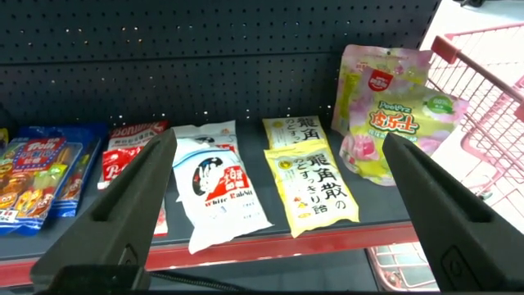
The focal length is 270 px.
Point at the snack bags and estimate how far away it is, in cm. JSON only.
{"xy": [311, 177], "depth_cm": 42.9}
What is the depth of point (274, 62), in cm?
46.4
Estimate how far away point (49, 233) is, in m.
0.382
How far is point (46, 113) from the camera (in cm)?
49.0
